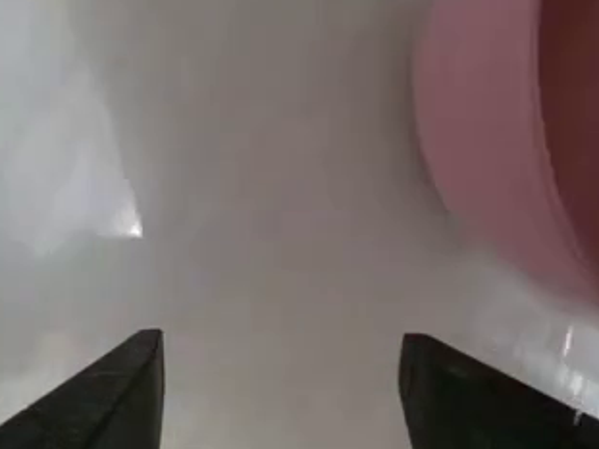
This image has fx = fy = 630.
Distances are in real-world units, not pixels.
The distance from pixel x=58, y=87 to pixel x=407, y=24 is 11.8cm.
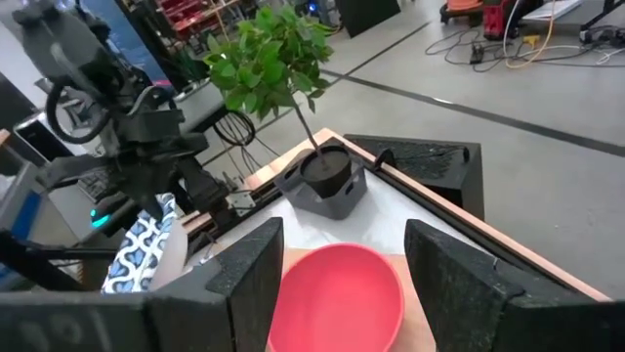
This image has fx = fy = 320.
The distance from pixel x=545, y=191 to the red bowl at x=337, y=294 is 193.6cm.
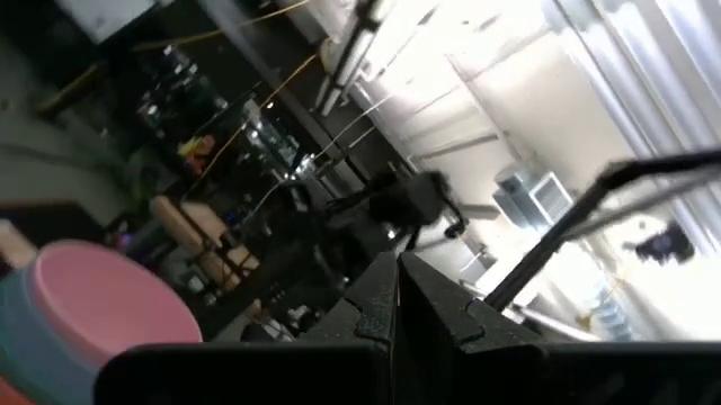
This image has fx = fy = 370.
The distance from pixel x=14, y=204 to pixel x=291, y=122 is 274.9cm.
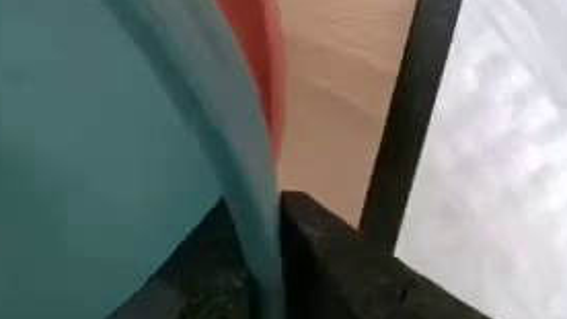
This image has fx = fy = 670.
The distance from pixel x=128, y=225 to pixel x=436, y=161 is 27.2cm.
